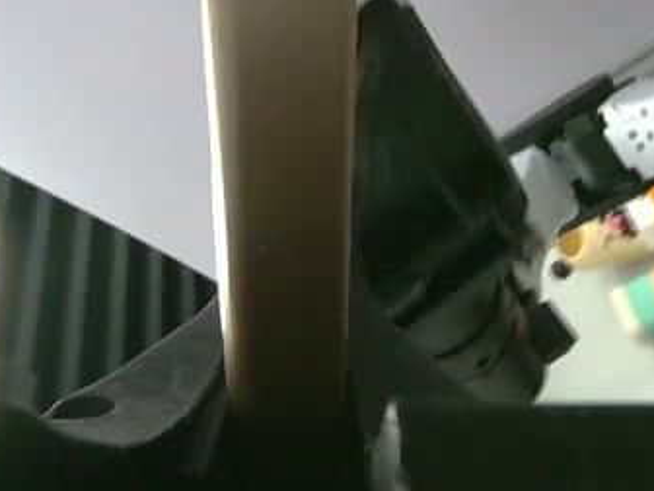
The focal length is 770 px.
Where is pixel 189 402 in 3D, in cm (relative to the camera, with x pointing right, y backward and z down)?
(-1.4, -7.8, 1.5)

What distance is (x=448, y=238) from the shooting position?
0.889ft

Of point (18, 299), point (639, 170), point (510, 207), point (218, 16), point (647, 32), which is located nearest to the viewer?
point (218, 16)

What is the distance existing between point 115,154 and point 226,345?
78.8 centimetres

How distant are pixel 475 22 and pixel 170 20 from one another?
11.49 inches

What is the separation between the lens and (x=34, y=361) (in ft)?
11.162

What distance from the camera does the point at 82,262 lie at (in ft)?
12.213

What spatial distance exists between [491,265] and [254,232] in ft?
0.722

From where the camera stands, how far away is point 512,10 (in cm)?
72.0

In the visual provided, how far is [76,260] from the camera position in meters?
3.702

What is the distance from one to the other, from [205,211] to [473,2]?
1.343 feet

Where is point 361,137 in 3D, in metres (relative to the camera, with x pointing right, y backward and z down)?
(0.011, -0.253, -0.036)

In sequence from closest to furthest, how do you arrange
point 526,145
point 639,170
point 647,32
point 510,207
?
point 510,207 < point 639,170 < point 526,145 < point 647,32

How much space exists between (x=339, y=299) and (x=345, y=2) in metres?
0.029

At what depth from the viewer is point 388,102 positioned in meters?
0.249

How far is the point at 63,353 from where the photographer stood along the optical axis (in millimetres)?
3531

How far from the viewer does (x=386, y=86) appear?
24.5 cm

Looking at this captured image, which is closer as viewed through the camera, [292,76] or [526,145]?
[292,76]

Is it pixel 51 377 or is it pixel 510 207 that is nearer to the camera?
pixel 510 207

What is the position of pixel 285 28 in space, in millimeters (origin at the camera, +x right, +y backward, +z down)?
(-3, -61, -18)

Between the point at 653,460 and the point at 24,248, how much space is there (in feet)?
12.133

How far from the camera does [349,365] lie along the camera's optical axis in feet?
0.287
